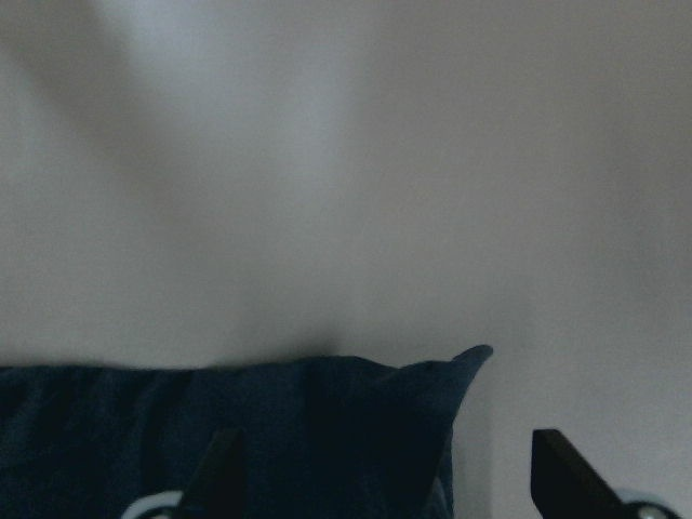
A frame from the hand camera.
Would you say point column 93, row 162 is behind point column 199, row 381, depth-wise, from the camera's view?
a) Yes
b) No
a) Yes
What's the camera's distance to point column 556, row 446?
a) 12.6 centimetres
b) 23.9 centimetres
a) 12.6 centimetres
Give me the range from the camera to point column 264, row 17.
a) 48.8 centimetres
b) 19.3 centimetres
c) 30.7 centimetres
c) 30.7 centimetres
